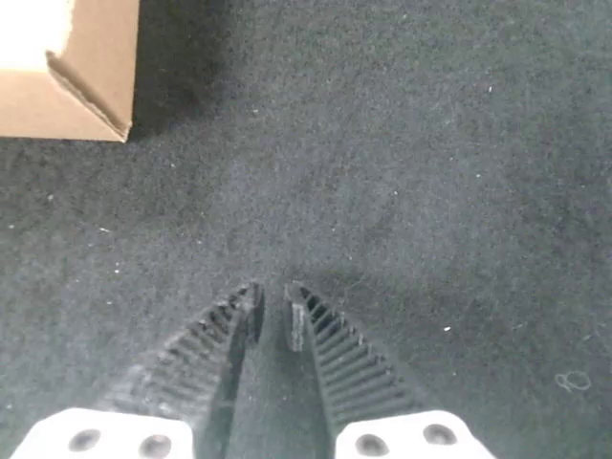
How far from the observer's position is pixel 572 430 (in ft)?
0.46

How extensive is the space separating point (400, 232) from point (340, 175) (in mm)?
26

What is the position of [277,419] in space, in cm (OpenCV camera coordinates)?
(-0.7, 5.9, 13.1)

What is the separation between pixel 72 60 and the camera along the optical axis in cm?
9.6

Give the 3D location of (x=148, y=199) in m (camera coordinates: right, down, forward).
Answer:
(-0.047, -0.008, 0.135)

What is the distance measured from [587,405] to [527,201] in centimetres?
6.9

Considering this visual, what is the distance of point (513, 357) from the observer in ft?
0.47

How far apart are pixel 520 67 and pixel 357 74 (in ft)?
0.19

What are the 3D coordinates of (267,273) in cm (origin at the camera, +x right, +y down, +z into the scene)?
(-1.0, 1.5, 13.4)

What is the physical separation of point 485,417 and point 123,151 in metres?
0.14

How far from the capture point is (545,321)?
0.14m

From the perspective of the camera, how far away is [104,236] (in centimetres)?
13.2

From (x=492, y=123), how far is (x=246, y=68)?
87 mm

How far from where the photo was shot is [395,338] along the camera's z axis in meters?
0.14

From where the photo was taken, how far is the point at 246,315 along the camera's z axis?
0.11 metres

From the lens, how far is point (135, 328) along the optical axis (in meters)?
0.13

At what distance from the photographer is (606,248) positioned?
0.485 ft

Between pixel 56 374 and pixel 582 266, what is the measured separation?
170mm
